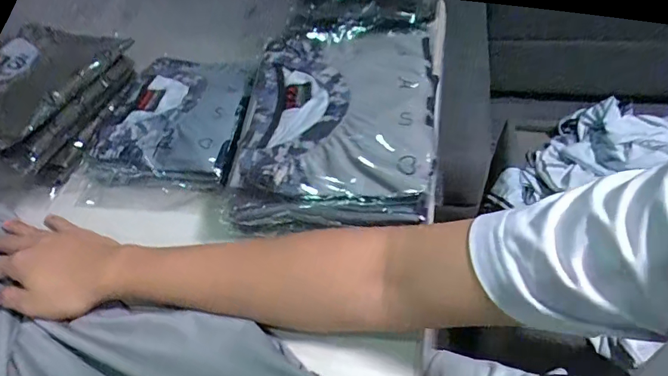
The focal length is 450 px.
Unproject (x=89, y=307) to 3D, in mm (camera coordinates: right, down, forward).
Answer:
(-224, 109, 412)

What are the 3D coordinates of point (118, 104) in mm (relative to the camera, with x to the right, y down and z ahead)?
(-270, -104, 566)

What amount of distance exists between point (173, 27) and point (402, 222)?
444mm

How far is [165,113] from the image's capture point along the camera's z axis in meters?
0.530

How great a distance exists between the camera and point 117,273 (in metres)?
0.400

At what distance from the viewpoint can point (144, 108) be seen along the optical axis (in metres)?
0.550

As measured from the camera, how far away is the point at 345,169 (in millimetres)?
408

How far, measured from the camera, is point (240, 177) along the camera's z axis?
1.425 feet

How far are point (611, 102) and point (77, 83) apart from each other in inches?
43.47

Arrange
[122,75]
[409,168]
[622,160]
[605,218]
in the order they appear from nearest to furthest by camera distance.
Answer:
[605,218], [409,168], [122,75], [622,160]

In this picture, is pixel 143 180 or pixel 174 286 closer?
pixel 174 286

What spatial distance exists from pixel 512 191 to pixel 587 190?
0.803m

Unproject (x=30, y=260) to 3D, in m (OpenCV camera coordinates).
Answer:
(-0.277, 0.066, 0.412)

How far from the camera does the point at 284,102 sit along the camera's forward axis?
1.552 feet

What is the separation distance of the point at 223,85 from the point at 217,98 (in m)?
0.024

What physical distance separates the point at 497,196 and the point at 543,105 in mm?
694

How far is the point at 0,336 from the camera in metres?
0.406

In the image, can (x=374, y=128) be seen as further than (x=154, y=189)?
No

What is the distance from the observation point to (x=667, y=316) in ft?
0.778

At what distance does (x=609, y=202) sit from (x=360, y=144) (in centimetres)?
21.7

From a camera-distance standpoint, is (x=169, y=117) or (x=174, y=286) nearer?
(x=174, y=286)

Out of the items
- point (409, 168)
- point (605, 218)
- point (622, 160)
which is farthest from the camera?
point (622, 160)

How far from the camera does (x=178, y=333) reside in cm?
37.8
